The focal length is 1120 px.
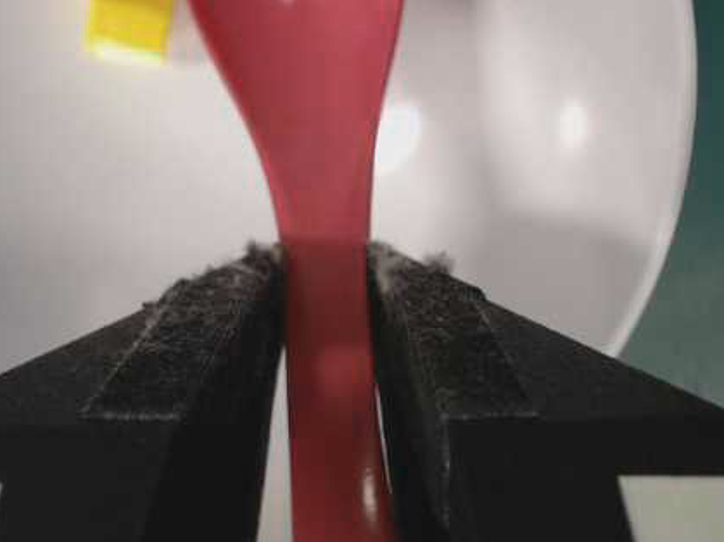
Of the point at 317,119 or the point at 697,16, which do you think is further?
the point at 697,16

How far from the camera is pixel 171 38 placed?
219 mm

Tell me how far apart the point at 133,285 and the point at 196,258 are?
0.045 ft

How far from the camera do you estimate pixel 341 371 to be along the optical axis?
6.26 inches

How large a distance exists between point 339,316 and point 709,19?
0.113m

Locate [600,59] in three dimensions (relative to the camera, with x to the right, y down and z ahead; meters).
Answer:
(0.037, -0.033, 0.175)

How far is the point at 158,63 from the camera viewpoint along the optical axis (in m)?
0.220

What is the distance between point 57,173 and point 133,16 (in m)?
0.038

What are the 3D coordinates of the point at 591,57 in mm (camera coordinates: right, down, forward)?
(36, -34, 177)

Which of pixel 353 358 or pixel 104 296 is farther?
pixel 104 296

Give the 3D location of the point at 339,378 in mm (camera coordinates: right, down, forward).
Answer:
(-3, 15, 159)

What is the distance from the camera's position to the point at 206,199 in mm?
230

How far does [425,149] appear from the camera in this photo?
0.215m

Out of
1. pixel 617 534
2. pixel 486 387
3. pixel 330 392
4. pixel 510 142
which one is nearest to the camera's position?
pixel 617 534

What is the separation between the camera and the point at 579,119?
0.181 metres

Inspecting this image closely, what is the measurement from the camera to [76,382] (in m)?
0.098

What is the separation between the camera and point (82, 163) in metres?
0.227

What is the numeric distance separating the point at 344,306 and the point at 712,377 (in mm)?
119

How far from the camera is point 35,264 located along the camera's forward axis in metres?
0.223

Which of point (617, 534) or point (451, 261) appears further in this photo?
point (451, 261)

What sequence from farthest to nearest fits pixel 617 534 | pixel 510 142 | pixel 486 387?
pixel 510 142 > pixel 486 387 > pixel 617 534

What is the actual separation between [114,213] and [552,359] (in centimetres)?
14.4

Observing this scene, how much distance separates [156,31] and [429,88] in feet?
0.173
